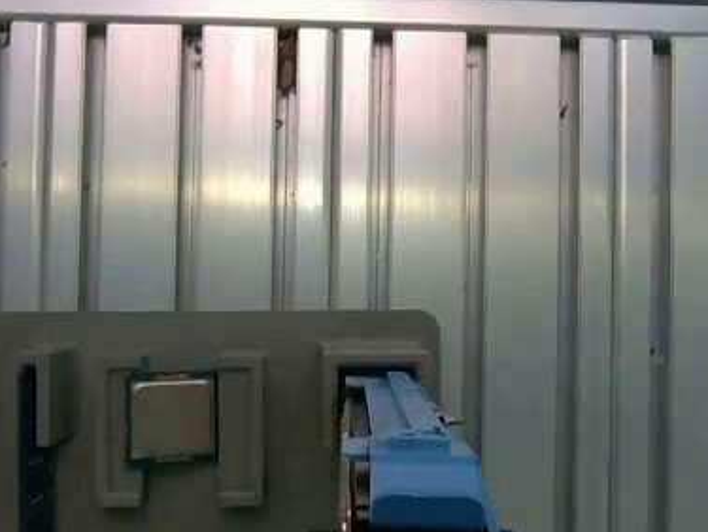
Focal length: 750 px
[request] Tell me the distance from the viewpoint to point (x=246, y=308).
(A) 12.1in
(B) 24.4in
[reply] A
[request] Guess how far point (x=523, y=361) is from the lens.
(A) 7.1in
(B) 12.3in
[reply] B
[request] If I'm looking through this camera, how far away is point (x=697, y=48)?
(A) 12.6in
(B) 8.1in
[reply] A
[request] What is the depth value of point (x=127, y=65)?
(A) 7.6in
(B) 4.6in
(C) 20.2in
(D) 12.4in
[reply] D
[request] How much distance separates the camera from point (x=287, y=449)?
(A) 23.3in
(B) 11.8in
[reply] B
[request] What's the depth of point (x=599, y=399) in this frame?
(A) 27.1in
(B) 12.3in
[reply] B
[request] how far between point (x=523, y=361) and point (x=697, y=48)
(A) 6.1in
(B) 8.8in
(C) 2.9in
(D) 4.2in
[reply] A
